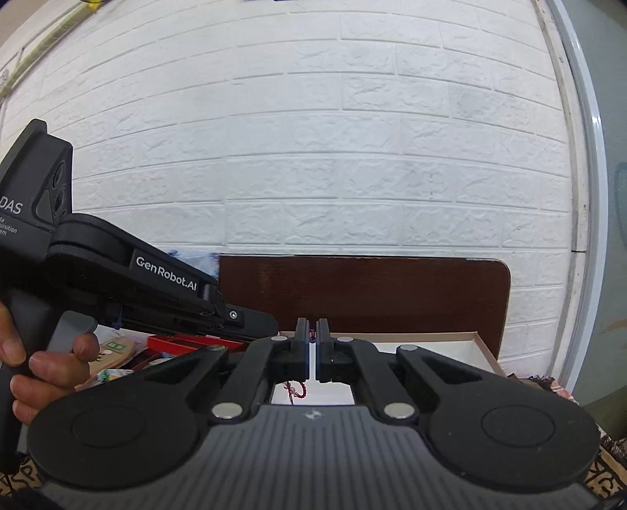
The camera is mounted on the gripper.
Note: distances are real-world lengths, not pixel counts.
Between the spot at pixel (238, 13) and the spot at pixel (236, 199), the distance is 15.6 inches.
The spot at pixel (551, 157) appears at a camera distance of 16.4 inches.
Between the spot at pixel (490, 264) and the spot at pixel (126, 168), the lens is nearest to the spot at pixel (490, 264).
The camera sees the spot at pixel (238, 13) at a depth of 16.5 inches.
Measured from the camera, the spot at pixel (352, 194) is 18.2 inches away.
The camera sees the spot at pixel (213, 181) at a depth of 18.8 inches.
